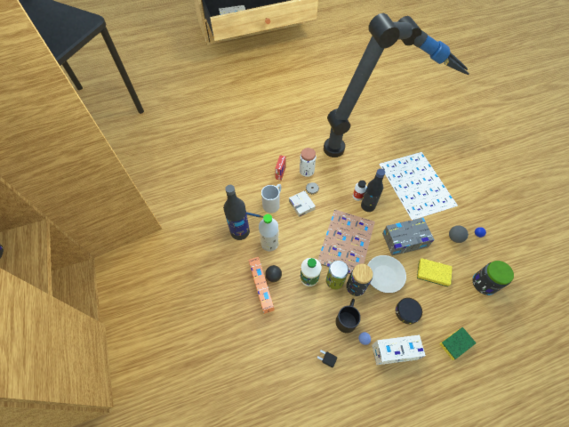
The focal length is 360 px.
**Question:** So how far away from us is the box at 407,236 in this picture? Report lengths in feet.
**Answer:** 4.4 feet.

**Question:** So how far away from us is the surface at 499,258 in this picture? Report lengths in feet.
**Answer:** 4.5 feet.

**Question:** So how far away from us is the ball at 273,273 in this picture? Report lengths in feet.
**Answer:** 4.2 feet.

**Question:** So how far away from us is the plate at 387,274 in this picture? Report lengths in feet.
**Answer:** 4.3 feet.

